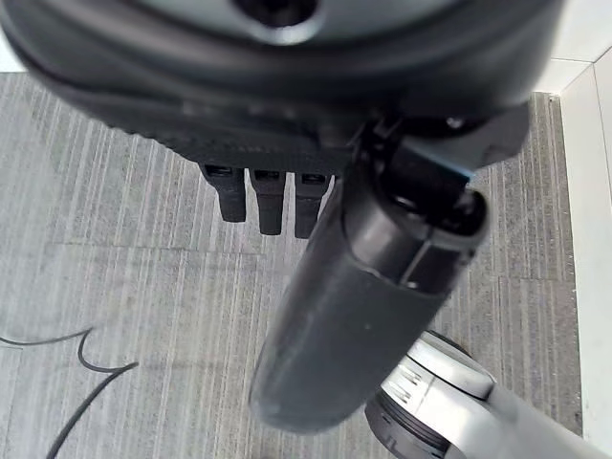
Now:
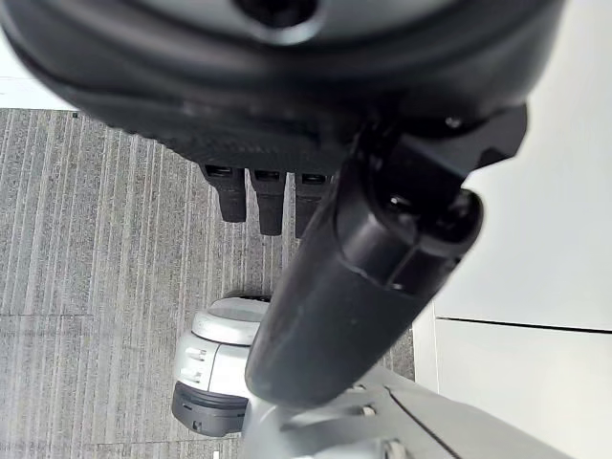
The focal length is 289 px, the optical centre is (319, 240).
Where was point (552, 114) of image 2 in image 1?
out of view
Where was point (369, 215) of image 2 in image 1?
moved
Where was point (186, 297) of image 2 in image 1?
hidden
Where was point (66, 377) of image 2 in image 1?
[242, 308]
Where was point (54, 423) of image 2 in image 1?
[232, 348]
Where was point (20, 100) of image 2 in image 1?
hidden
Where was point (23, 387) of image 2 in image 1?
[205, 315]
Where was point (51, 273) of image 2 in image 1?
hidden
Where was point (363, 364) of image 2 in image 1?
on the gripper
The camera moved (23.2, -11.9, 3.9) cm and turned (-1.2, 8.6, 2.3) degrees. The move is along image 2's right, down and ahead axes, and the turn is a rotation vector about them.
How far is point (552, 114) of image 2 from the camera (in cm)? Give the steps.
In image 1: out of view, so can't triangulate
Estimated depth ≈ 30.7 cm
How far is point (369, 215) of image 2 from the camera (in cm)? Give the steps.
In image 1: it moved, so can't triangulate
Estimated depth ≈ 5.2 cm
